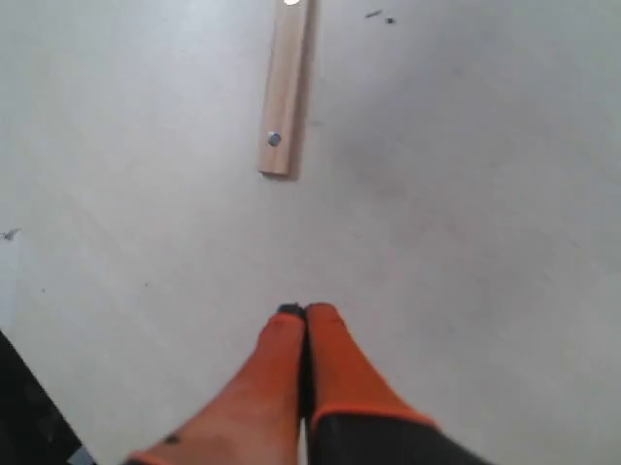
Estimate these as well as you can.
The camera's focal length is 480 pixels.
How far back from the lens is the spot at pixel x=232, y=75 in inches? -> 10.3
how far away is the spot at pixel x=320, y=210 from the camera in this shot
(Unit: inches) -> 9.5
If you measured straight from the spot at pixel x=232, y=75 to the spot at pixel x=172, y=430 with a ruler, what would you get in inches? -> 7.7
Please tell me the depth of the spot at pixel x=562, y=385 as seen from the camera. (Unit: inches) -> 8.0
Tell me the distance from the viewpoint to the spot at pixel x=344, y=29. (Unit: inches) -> 9.6
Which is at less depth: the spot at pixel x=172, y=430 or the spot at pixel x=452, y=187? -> spot at pixel x=452, y=187
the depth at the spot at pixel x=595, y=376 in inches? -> 7.9
